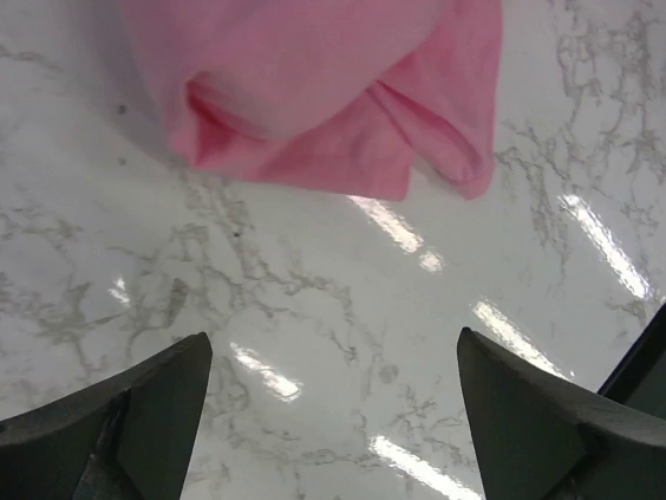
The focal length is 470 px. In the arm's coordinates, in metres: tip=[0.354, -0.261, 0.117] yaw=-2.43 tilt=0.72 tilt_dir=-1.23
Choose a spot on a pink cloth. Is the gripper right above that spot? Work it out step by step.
Pink cloth: at (322, 95)
Going straight down, the gripper lands at: (272, 280)
Error right in the picture ~ 0.014 m
Error up in the picture ~ 0.085 m
Picture right, in the arm's axes = (cos(yaw), sin(yaw)) = (cos(-2.43), sin(-2.43)) = (-0.757, -0.653)
Picture up, in the arm's axes = (-sin(yaw), cos(yaw)) = (0.653, -0.757)
Move = error right * picture right + error up * picture up = 0.014 * (-0.757, -0.653) + 0.085 * (0.653, -0.757) = (0.045, -0.073) m
New position = tip + move = (0.354, -0.261) + (0.045, -0.073) = (0.399, -0.334) m
Distance to move = sqrt(0.045**2 + (-0.073)**2) = 0.086 m
Lined up (within 0.02 m)? 0.086 >= 0.02, so no
